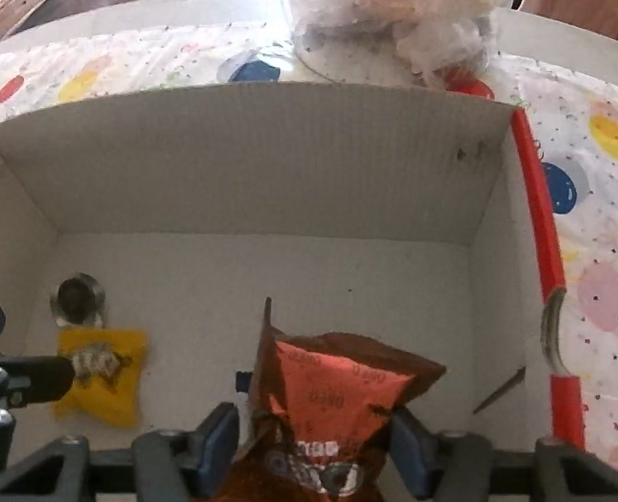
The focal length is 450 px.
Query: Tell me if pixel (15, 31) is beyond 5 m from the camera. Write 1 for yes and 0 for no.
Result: 0
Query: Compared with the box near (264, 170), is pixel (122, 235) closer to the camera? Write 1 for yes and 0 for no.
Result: 0
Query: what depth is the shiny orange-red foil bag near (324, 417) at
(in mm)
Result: 119 mm
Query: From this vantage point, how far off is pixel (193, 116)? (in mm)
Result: 204 mm
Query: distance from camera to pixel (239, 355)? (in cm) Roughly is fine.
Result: 23 cm
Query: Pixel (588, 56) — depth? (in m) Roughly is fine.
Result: 0.38 m
